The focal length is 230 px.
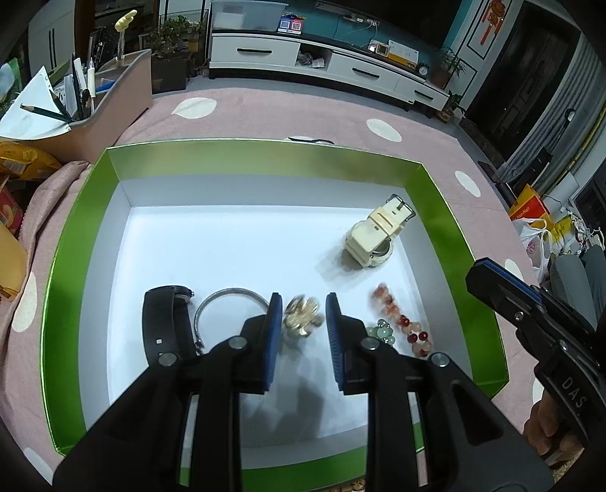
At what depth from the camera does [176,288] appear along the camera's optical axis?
122 millimetres

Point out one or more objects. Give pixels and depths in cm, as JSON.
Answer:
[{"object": "box", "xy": [265, 157], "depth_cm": 16.5}, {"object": "gold brooch", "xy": [303, 316], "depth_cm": 11.9}]

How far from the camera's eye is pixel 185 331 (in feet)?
0.445

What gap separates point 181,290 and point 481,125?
3.118 metres

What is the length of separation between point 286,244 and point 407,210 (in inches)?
4.08

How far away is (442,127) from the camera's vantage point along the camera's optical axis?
1.826 m

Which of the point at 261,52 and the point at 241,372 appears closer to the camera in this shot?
the point at 241,372

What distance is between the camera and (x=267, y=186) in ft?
0.629

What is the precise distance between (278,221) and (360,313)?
4.15 inches

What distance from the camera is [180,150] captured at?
0.467 feet

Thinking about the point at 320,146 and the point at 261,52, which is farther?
the point at 261,52

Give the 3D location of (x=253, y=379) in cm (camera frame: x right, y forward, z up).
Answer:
(-1.6, 6.5, -4.5)

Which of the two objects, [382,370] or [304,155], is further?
[304,155]

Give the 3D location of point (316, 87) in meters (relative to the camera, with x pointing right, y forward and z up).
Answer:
(0.103, 1.494, 1.160)

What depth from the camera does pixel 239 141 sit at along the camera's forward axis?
14.8 centimetres

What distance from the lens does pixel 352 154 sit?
0.570 feet

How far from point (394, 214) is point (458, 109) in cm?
284.0

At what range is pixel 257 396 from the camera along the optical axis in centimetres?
12.7
